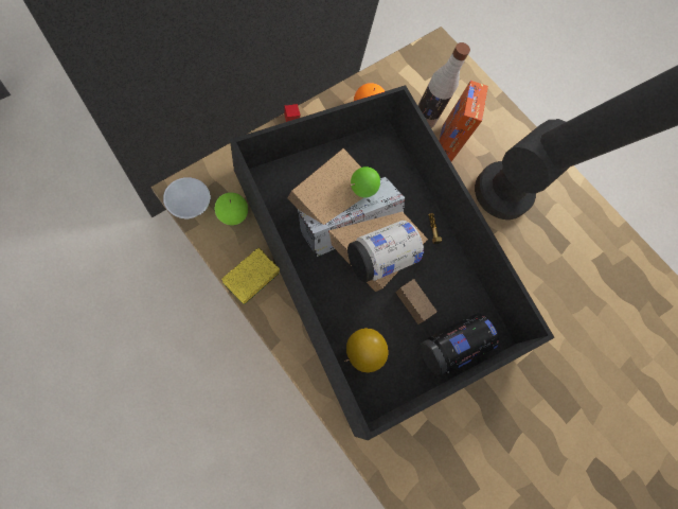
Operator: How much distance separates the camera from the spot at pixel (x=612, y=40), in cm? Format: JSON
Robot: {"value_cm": 217.2}
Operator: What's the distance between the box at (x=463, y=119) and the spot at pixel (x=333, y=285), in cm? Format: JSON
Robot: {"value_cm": 43.7}
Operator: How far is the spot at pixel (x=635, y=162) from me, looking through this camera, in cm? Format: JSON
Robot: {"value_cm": 194.5}
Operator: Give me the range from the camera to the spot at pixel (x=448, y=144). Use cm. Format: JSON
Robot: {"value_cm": 101.7}
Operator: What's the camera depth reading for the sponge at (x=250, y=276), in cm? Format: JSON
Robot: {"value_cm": 87.7}
